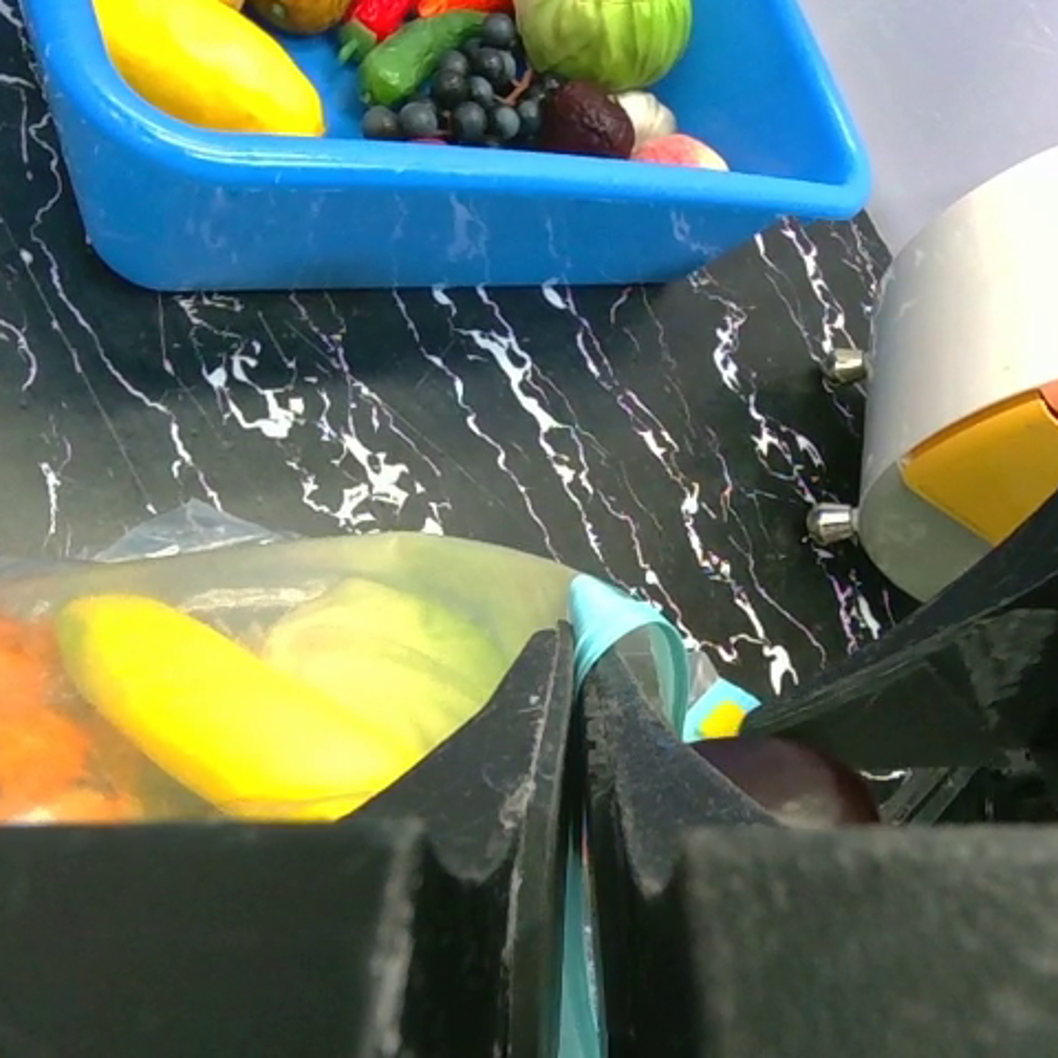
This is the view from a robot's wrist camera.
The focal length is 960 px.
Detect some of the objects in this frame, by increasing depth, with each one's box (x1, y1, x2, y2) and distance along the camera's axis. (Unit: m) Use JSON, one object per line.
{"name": "yellow banana", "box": [55, 595, 423, 820], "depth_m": 0.228}
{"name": "blue plastic bin", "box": [22, 0, 871, 291], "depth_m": 0.329}
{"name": "yellow banana", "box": [95, 0, 326, 137], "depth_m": 0.382}
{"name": "green cucumber", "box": [359, 11, 487, 106], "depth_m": 0.470}
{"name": "dark brown avocado", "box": [538, 82, 635, 159], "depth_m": 0.494}
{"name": "pink peach", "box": [633, 134, 730, 172], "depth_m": 0.520}

